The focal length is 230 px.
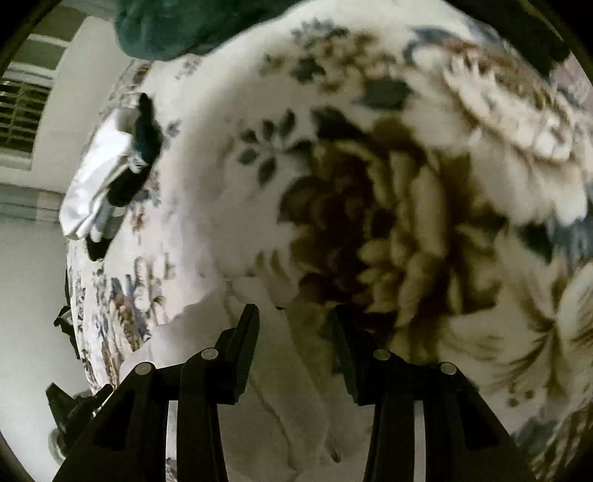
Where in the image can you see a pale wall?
(29, 289)

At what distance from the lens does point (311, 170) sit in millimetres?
169

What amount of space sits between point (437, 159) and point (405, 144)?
0.03 m

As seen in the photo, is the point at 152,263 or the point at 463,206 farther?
the point at 152,263

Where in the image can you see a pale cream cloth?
(272, 377)

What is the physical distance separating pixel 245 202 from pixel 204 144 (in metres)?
0.11

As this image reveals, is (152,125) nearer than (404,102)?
No

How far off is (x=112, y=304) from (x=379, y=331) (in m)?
0.48

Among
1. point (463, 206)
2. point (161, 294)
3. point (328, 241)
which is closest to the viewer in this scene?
point (463, 206)

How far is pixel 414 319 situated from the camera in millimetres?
125

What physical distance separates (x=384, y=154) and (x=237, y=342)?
14.7 centimetres

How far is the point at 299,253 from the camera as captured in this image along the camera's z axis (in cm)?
16.9

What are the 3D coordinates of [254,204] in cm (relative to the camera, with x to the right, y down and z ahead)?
(-3.6, -4.1, 19.3)

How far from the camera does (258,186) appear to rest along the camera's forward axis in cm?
19.2

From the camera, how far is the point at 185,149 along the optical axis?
0.26 metres

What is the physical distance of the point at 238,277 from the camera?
19.4cm

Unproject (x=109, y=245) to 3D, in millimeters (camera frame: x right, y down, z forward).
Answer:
(-400, -13, 376)

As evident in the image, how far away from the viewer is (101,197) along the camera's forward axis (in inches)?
11.51

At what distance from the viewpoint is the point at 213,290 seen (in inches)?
8.22
